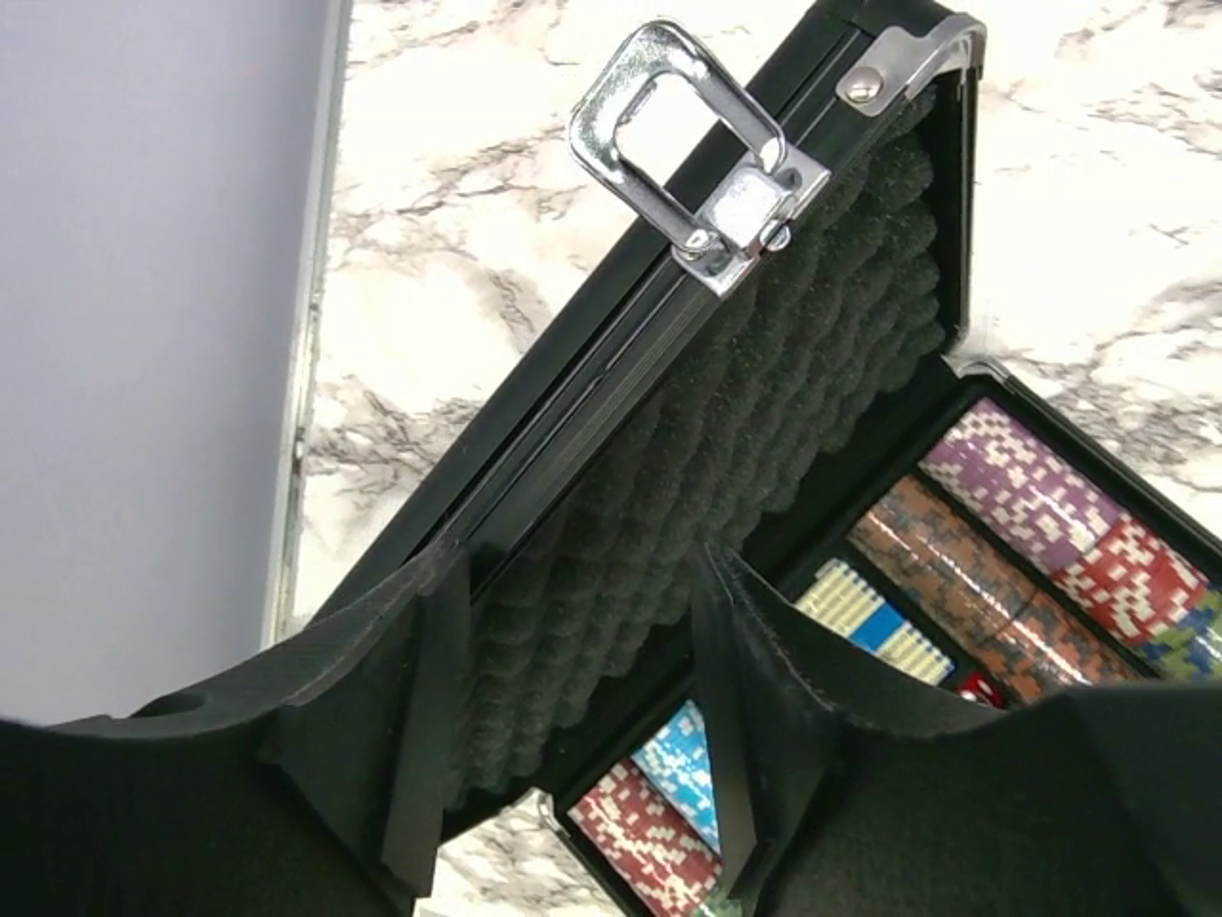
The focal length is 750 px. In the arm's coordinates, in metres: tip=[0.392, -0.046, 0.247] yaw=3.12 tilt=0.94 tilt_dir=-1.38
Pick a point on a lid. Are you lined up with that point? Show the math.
Lid: pixel (764, 363)
Going straight down, the gripper lands at: (688, 535)
Gap right in the picture: about 0.031 m
Gap up in the picture: about 0.048 m
Picture right, in the arm's axes = (cos(yaw), sin(yaw)) = (cos(3.12), sin(3.12)) = (-1.000, 0.022)
Picture up, in the arm's axes = (-sin(yaw), cos(yaw)) = (-0.022, -1.000)
Move = gap right * picture right + gap up * picture up = 0.031 * (-1.000, 0.022) + 0.048 * (-0.022, -1.000) = (-0.032, -0.047) m
New position = tip + move = (0.392, -0.046) + (-0.032, -0.047) = (0.360, -0.093) m
Distance to move = sqrt((-0.032)^2 + (-0.047)^2) = 0.057 m
Lined up (within 0.02 m)? 0.057 >= 0.02, so no
